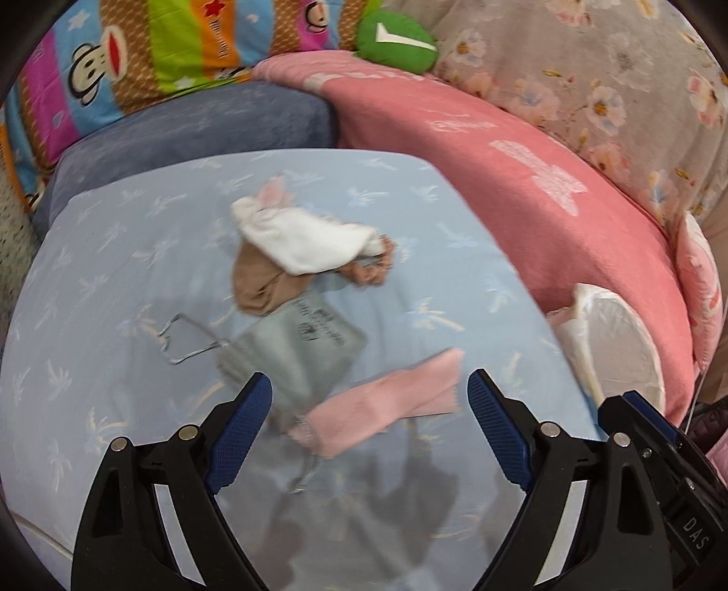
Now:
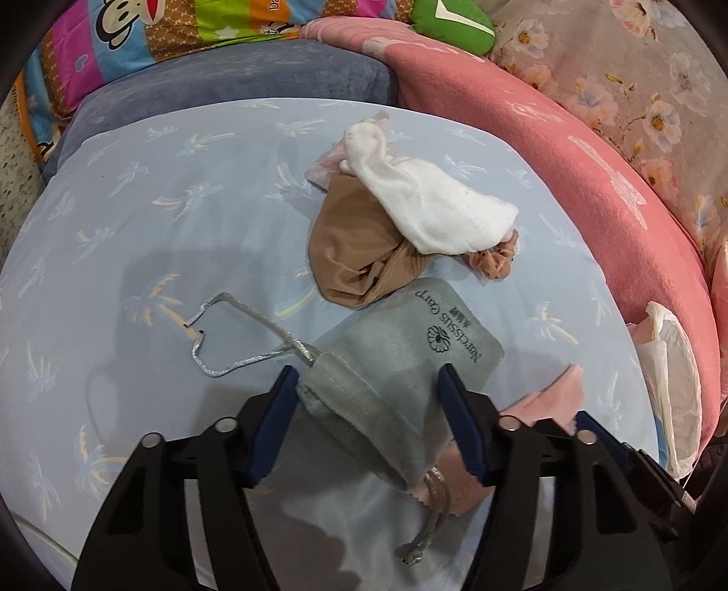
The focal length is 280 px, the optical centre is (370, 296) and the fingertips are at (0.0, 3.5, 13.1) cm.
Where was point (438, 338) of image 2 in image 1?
[307, 330]
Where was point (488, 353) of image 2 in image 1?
[352, 339]
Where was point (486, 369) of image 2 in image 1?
[351, 351]
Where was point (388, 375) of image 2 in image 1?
[272, 357]
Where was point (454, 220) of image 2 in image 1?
[312, 249]
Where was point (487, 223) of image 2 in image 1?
[339, 246]
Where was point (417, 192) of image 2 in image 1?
[284, 235]
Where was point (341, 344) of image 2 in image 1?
[242, 337]
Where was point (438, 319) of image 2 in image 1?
[307, 318]
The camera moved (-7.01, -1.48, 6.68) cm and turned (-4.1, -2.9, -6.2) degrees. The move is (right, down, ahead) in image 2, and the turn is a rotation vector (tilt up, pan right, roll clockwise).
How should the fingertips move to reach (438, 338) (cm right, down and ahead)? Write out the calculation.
Same point in image 1: (307, 330)
Lens distortion: small
Without the rotation = (307, 330) rotated by (4.1, 2.9, 6.2) degrees = (320, 303)
Disparity in x = 320 - 438 = -118 px
Pixels from centre = 320 - 370 = -50 px
Depth = (focal length * move right - pixels from centre * move ahead) / disparity = (280 * (-7.01) - (-50) * 6.68) / (-118) = (-1962.8 - (-334)) / (-118) = -1628.8 / (-118) = 13.8 cm
Right of the camera = (x - centre x) * depth / focal length = (438 - 370) * 13.8 / 280 = 3.4 cm
Down from the camera = (y - centre y) * depth / focal length = (338 - 296) * 13.8 / 280 = 2.1 cm
Offset = (right, down, depth) - fingertips = (3.4, 2.1, 13.8) - (0.0, 3.5, 13.1) = (3.4, -1.4, 0.7) cm
Between the fingers? maybe
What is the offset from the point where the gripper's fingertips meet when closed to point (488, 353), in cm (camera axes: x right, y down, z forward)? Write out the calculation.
Same point in image 1: (352, 339)
Lens distortion: too large to triangulate
Depth: about 13.9 cm
Right of the camera: about 6.4 cm
Down from the camera: about 3.1 cm
Offset = (right, down, depth) - fingertips = (6.4, 3.1, 13.9) - (0.0, 3.5, 13.1) = (6.4, -0.4, 0.8) cm
Between the fingers? no
